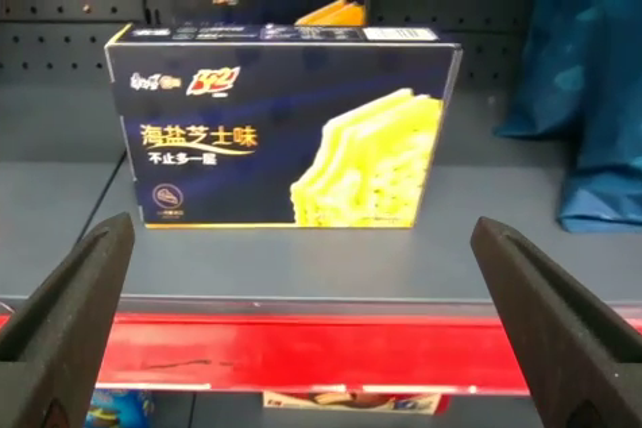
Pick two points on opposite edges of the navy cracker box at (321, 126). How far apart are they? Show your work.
Real size ≈ 16.6 cm
Opposite edges: (122, 125), (438, 127)
Size in pixels = sqrt((438 - 122)^2 + (127 - 125)^2) = 316 px
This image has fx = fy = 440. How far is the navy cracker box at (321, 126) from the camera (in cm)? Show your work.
Distance from the camera = focal length * real size / size in pixels = 440 * 16.6 / 316 = 23.1 cm
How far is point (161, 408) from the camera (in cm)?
63.3
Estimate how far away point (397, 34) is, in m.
0.214
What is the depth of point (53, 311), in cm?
8.6
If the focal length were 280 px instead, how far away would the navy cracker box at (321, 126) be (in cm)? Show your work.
Distance from the camera = focal length * real size / size in pixels = 280 * 16.6 / 316 = 14.7 cm
